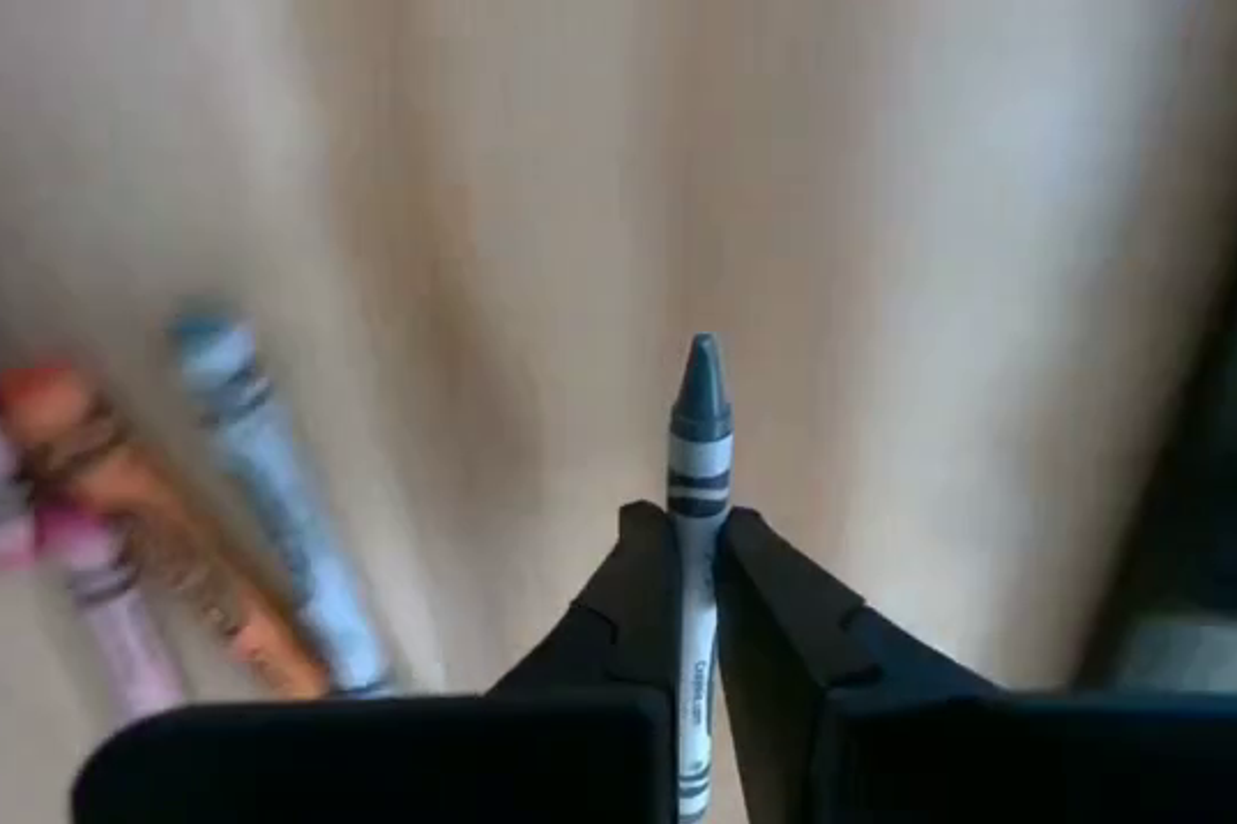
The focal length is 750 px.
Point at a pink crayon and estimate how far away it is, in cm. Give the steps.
Location: (79, 542)
Opposite edges: (86, 619), (140, 592)
Span in pixels = √((140 − 86)² + (619 − 592)²) = 60 px
Actual span ≈ 1.0 cm
Distance = focal length × actual span ÷ span in pixels = 750 × 1.0 ÷ 60 = 12.5 cm
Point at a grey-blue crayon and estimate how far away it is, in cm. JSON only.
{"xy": [699, 493], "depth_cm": 9.7}
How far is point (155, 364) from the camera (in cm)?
10.7
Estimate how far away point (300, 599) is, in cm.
12.8
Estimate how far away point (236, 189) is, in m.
0.099
